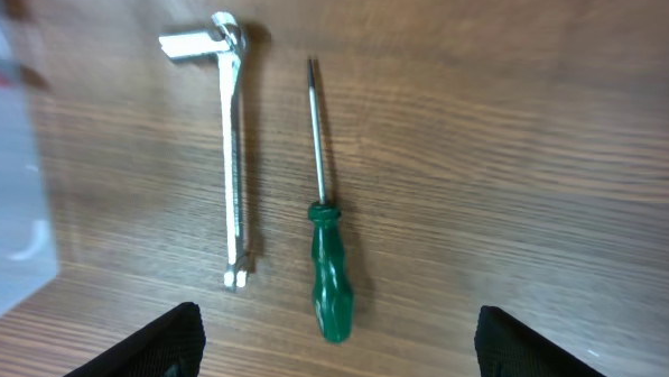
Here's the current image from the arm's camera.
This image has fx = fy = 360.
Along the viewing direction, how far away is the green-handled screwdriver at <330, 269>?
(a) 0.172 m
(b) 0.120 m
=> a
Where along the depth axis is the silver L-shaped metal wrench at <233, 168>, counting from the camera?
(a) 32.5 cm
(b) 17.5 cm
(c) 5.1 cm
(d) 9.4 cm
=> b
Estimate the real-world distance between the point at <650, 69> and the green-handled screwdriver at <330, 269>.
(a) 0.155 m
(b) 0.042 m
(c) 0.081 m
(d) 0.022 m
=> a
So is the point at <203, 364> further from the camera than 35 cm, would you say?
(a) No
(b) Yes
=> a
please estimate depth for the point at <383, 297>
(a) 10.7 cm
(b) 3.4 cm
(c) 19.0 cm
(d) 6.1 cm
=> c
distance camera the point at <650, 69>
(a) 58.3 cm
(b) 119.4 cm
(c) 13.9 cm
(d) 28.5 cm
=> c
